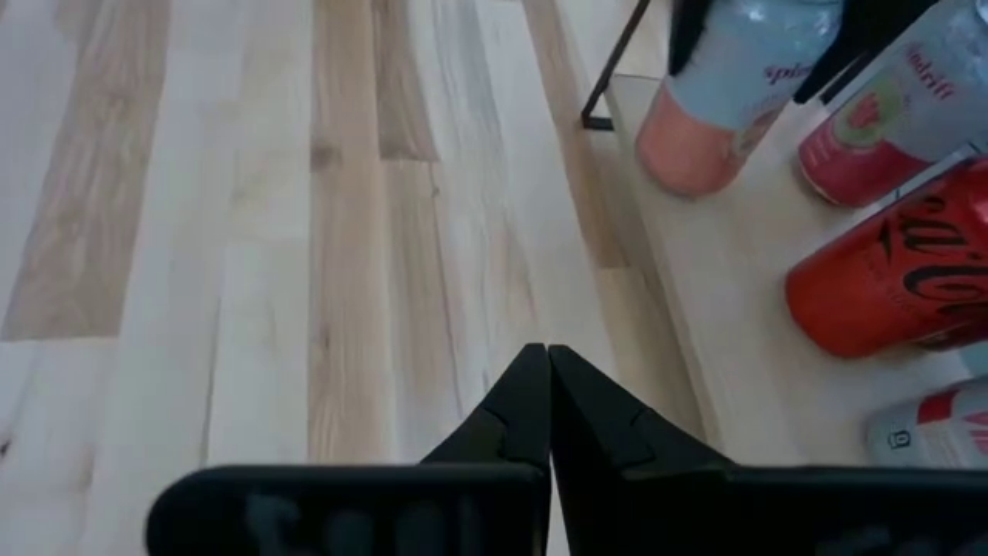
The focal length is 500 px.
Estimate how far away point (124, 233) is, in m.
0.27
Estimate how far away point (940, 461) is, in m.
0.22
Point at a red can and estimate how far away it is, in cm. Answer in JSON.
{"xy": [889, 286], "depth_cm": 23.8}
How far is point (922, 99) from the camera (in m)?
0.28
